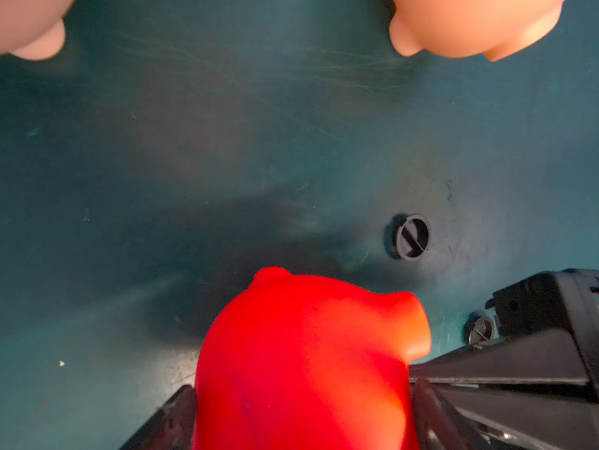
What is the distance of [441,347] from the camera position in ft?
0.748

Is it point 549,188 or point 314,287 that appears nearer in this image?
point 314,287

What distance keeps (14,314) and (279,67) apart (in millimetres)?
179

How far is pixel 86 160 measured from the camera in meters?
0.123

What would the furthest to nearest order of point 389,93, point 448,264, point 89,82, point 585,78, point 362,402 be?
point 585,78 > point 448,264 > point 389,93 > point 89,82 > point 362,402

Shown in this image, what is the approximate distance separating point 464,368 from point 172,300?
0.154 meters

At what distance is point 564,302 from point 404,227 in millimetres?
94

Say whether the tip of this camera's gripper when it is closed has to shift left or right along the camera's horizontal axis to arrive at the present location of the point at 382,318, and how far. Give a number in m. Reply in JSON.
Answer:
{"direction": "right", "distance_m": 0.029}

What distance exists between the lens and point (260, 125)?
0.489ft

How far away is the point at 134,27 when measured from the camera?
12.4 cm

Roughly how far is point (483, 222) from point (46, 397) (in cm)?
32.4

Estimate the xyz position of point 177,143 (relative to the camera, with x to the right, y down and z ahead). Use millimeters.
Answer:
(-65, -40, 135)

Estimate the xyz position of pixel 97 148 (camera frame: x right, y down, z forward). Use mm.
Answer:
(-98, -34, 124)

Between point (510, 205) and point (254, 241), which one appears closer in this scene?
point (254, 241)

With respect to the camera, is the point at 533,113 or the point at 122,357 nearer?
the point at 122,357

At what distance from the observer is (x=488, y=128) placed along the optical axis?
0.214m

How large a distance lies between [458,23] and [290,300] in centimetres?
14.7

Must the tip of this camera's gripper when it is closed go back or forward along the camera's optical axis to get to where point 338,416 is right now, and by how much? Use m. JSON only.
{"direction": "back", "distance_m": 0.021}

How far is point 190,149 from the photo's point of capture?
13.8 centimetres

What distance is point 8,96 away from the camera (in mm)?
111

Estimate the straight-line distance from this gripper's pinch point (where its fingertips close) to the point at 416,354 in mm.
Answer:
44

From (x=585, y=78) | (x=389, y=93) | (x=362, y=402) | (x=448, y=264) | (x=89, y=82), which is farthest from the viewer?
(x=585, y=78)

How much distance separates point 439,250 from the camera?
21.2 cm

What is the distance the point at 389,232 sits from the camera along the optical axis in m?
0.191

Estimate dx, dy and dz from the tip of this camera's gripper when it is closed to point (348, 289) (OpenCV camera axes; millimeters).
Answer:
(18, -29, 4)

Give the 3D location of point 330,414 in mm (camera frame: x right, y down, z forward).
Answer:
(9, 53, 73)

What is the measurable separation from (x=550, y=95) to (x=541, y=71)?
0.084ft
